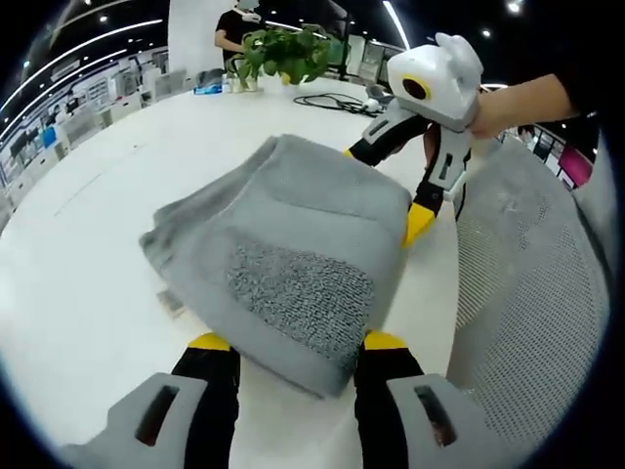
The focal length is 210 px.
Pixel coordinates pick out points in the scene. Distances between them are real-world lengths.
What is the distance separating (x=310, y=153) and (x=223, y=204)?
93 mm

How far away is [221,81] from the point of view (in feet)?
2.043

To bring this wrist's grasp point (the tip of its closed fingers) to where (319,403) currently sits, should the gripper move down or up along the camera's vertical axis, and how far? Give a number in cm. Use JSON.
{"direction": "down", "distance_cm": 5.3}

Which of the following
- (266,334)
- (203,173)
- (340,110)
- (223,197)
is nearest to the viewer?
(266,334)

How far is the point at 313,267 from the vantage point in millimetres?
115

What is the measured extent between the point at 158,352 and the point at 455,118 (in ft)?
0.943

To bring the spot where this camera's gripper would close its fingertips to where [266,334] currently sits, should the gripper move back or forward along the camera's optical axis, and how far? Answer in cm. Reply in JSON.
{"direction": "back", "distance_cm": 3.1}

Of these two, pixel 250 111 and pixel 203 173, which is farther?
pixel 250 111

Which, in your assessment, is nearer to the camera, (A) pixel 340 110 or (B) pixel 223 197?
(B) pixel 223 197

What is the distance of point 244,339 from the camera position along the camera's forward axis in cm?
9.0

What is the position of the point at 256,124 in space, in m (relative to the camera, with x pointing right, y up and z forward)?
(-0.102, 0.233, 0.372)

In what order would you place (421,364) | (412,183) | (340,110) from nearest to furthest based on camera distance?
(421,364) < (412,183) < (340,110)

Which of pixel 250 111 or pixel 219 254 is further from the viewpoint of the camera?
pixel 250 111

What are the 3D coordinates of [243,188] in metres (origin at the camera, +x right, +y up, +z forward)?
(-0.054, 0.043, 0.172)

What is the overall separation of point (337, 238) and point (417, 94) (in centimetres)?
14.1

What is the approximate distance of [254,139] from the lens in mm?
321

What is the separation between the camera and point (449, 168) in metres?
0.140

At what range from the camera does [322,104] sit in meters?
0.556

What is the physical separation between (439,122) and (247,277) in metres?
0.201

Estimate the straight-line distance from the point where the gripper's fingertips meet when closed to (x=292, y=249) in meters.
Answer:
0.044

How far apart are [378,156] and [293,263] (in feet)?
0.524

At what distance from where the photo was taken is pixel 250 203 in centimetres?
15.7

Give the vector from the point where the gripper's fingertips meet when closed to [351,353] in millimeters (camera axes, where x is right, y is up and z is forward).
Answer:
(25, -8, -33)

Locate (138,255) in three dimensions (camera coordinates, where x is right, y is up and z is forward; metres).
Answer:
(-0.160, -0.017, 0.149)

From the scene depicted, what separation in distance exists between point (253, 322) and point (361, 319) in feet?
0.186

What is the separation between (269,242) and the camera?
130 mm

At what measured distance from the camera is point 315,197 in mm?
161
